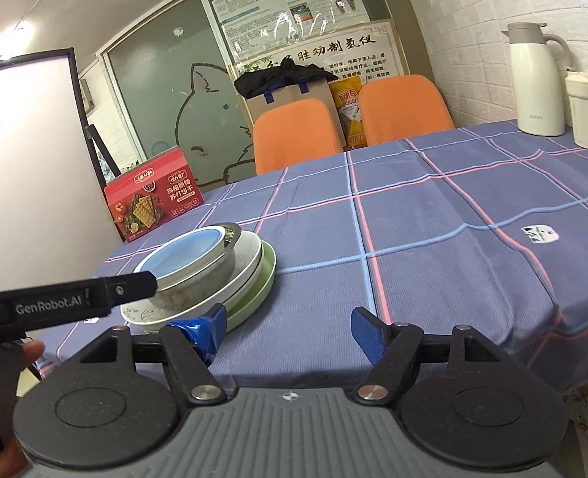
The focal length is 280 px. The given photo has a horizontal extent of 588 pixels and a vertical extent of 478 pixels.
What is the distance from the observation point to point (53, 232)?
0.587 m

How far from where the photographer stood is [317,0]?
1.144m

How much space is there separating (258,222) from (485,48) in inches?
38.47

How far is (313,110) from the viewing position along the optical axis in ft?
3.454

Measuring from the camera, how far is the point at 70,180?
0.658m

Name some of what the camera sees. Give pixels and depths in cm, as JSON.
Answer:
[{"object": "white plate", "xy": [232, 287], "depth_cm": 24.6}, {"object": "green plate", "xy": [263, 282], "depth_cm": 28.5}, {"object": "steel bowl", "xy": [232, 236], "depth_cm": 28.1}, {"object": "blue bowl", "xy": [178, 255], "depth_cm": 33.3}]

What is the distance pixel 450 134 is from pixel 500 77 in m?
0.427

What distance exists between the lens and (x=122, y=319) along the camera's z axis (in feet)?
1.118

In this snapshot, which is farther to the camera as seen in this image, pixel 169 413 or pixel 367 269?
pixel 367 269

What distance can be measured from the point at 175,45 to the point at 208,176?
944mm

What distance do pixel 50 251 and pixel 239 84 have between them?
47.52 inches

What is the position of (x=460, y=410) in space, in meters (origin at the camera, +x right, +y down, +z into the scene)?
(0.035, 0.036, 0.044)

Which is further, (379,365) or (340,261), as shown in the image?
(340,261)

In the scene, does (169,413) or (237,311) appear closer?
(169,413)

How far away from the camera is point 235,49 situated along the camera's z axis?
1.361 m

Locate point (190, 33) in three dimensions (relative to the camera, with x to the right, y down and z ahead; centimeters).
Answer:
(-63.3, -127.3, 133.3)

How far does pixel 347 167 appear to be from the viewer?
0.580 m

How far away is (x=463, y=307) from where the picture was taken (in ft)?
0.636
